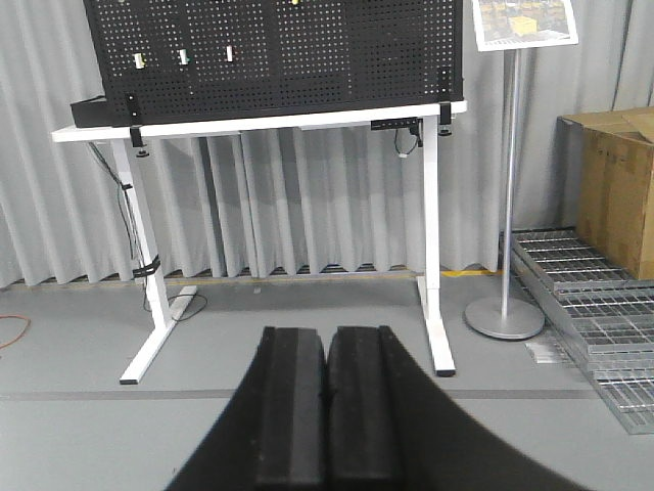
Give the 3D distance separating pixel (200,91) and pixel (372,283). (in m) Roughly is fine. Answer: 1.2 m
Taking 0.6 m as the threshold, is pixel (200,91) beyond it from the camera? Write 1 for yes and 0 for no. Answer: 1
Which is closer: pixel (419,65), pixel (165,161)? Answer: pixel (419,65)
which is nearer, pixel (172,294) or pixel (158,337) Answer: pixel (158,337)
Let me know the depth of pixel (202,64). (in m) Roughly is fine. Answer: 1.4 m
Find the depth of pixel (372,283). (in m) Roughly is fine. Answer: 2.3 m
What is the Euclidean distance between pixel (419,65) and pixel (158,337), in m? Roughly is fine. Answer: 1.4 m
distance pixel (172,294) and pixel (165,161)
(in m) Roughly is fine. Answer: 0.6 m
